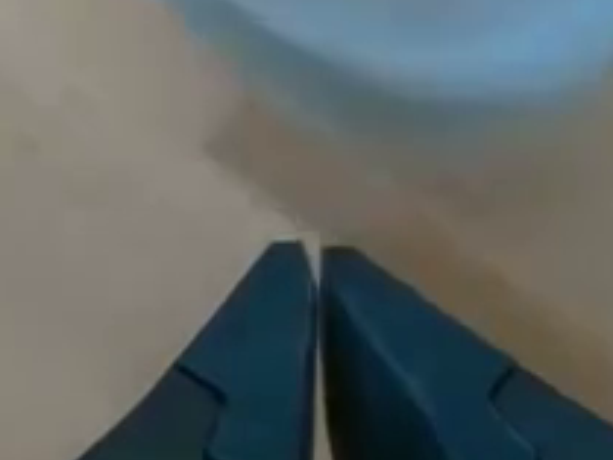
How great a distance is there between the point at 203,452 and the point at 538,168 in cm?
8.5

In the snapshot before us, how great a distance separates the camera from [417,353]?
0.080 meters

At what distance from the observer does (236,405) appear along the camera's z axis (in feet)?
0.226

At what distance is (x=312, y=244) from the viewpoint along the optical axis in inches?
5.48

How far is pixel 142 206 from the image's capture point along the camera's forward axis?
0.143 m

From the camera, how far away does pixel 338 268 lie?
0.099m

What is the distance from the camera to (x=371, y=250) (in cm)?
13.8

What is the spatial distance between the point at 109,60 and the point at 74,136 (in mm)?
13

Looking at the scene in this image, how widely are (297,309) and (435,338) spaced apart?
0.013 meters

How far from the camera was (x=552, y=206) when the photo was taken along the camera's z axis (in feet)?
0.442

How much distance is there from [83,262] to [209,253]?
0.020 meters

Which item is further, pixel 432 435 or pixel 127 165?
pixel 127 165

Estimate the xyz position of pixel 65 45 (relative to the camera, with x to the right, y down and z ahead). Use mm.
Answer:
(-38, -29, 146)

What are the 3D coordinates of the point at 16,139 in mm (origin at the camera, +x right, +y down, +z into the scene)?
(-46, -14, 146)

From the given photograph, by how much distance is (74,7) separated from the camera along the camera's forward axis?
14.6cm

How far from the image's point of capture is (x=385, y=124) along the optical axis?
13.8 centimetres

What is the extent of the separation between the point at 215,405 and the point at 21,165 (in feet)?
0.292

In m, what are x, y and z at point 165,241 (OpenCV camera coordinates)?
(-0.021, 0.002, 0.142)

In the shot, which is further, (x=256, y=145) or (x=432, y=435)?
(x=256, y=145)

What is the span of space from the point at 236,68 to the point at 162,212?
24mm
